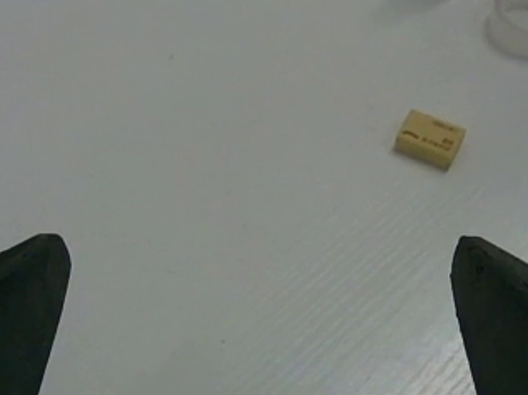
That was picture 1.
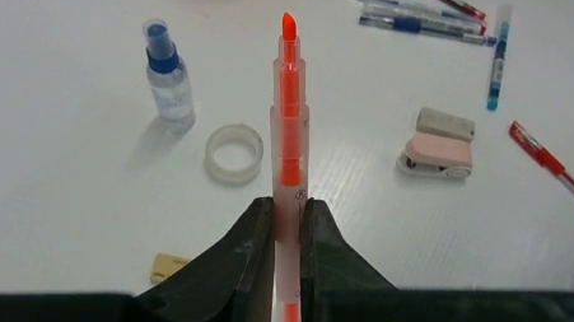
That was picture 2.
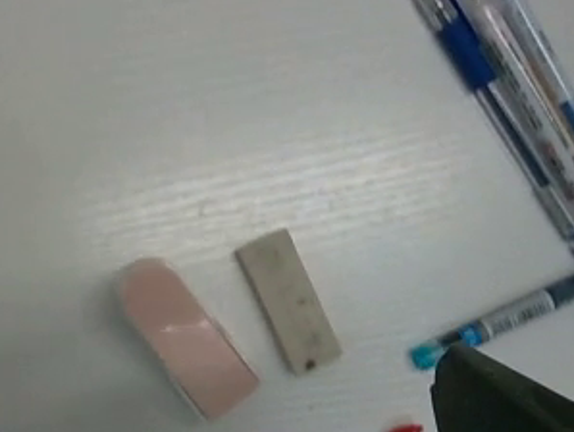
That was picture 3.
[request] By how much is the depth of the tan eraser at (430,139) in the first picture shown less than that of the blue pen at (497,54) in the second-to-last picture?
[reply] 17.5 cm
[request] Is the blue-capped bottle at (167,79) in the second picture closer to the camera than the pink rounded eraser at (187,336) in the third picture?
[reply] No
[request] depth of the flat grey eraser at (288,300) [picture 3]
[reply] 28.5 cm
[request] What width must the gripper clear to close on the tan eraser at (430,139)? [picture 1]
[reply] 3.2 cm
